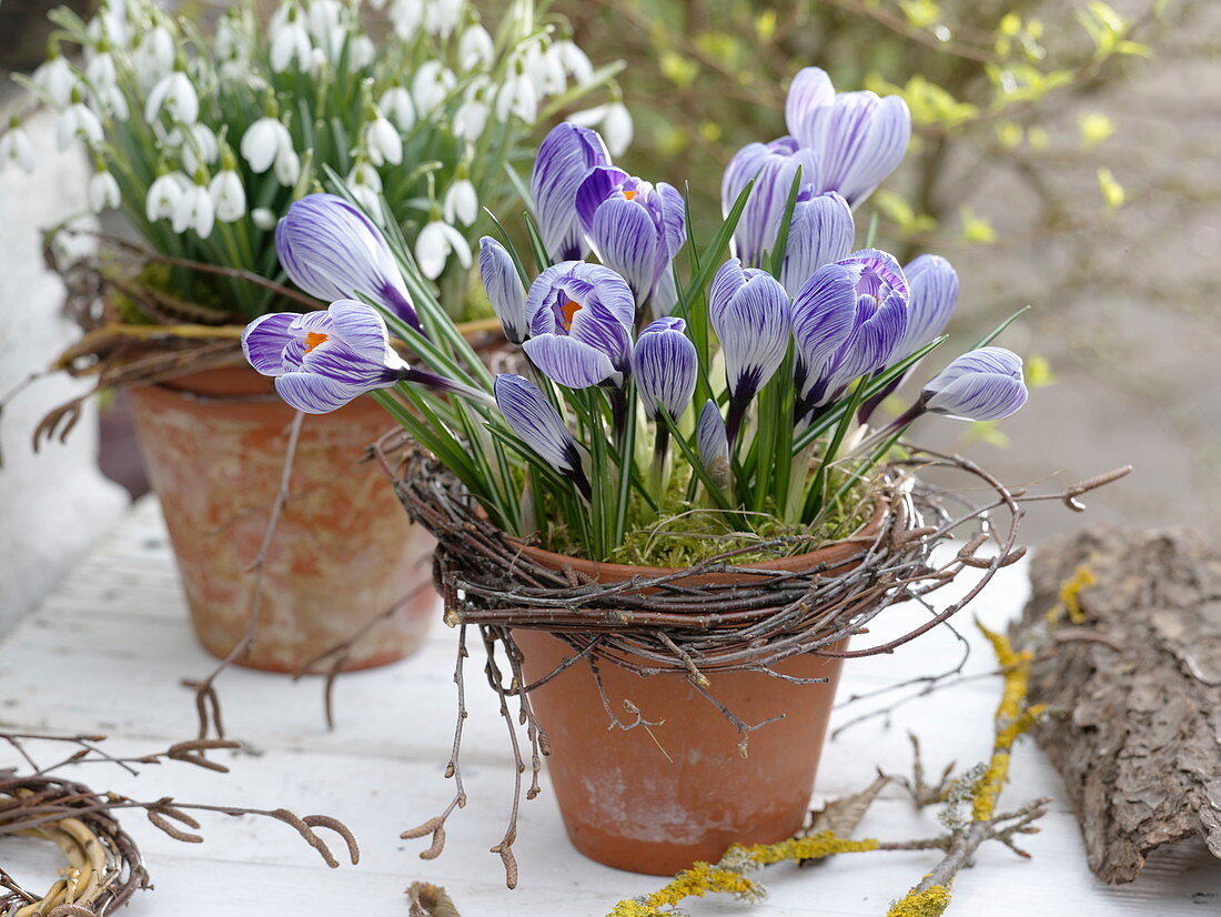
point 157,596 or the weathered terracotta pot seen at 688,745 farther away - point 157,596
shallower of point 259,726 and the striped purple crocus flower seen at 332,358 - the striped purple crocus flower seen at 332,358
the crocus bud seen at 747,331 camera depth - 20.0 inches
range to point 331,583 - 28.5 inches
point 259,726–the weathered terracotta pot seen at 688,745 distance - 7.8 inches
